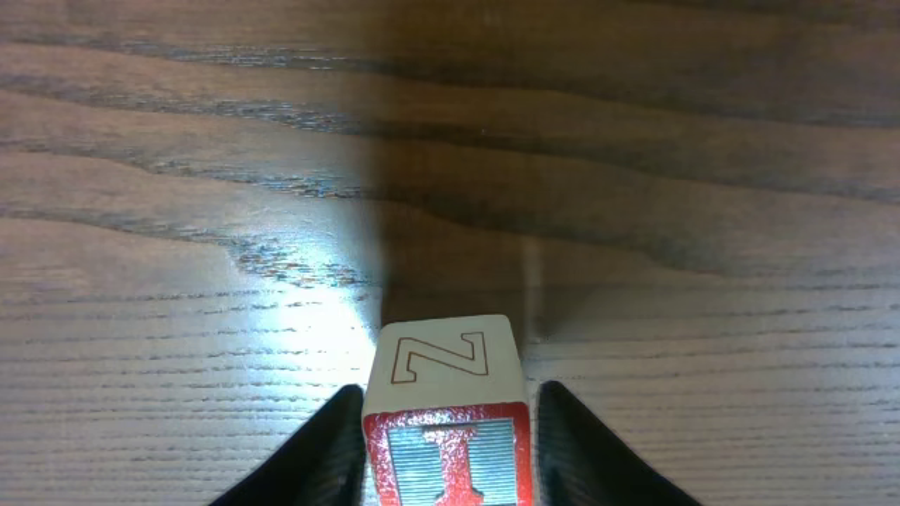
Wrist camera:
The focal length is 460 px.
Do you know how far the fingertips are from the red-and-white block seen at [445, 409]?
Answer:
The red-and-white block seen at [445, 409] is 0.017 m away.
